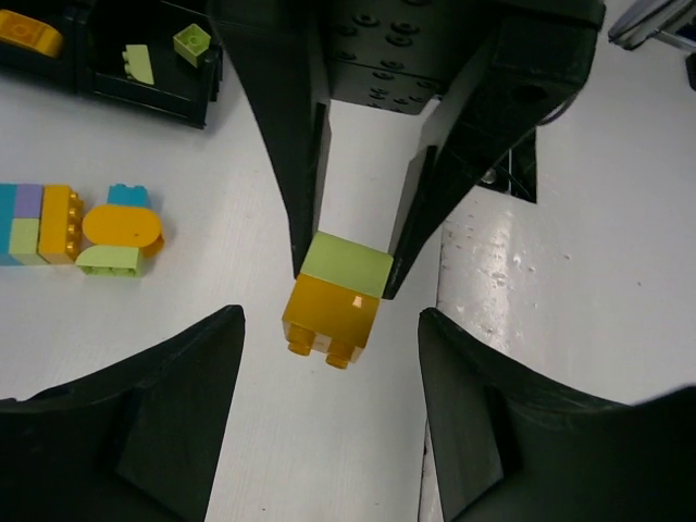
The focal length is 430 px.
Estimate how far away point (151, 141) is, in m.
0.431
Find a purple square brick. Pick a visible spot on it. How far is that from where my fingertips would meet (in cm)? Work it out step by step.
Where the fingertips would meet: at (327, 316), depth ~ 14.9 cm
Purple square brick: at (29, 195), depth ~ 35.6 cm
Forward = object depth - fingertip depth = 35.6 - 14.9 = 20.7 cm
Right of the fingertips ~ -26.0 cm
Down from the fingertips ~ -7.8 cm
Distance = sqrt(forward**2 + right**2 + down**2) = sqrt(20.7**2 + (-26.0)**2 + (-7.8)**2) = 34.1 cm
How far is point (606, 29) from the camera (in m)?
0.693
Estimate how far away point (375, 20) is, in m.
0.106
